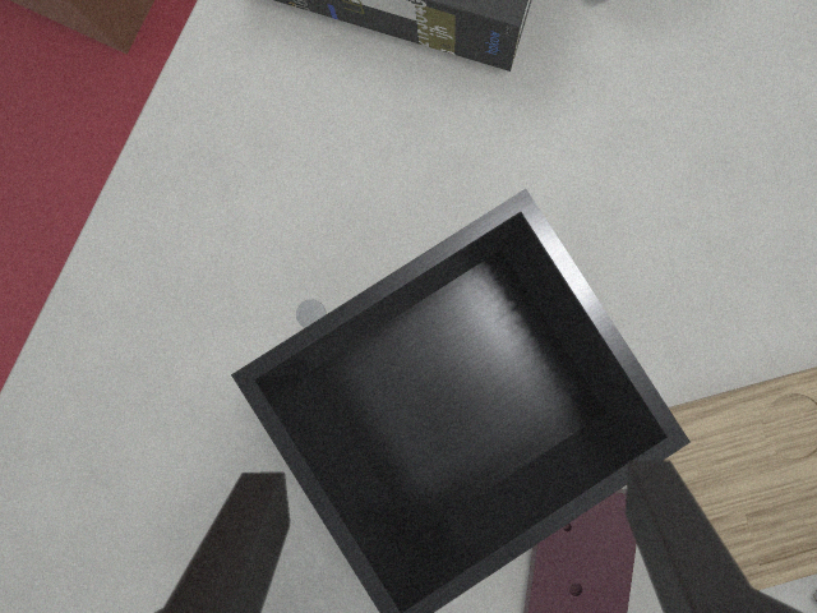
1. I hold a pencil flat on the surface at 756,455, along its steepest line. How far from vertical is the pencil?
90°
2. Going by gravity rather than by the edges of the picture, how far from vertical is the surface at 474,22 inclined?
0°
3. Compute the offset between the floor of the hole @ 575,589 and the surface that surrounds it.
0.7 centimetres
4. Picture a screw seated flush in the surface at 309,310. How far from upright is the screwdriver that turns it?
0°
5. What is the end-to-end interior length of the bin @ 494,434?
15.4 centimetres
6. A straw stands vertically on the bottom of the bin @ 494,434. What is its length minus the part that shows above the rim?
14.3 centimetres
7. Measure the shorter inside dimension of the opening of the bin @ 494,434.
13.2 centimetres
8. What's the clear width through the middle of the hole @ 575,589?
0.9 centimetres
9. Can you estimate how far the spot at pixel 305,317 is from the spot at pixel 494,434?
15.3 centimetres
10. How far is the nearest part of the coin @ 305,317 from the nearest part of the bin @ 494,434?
1.5 centimetres
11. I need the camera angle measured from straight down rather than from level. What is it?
5°
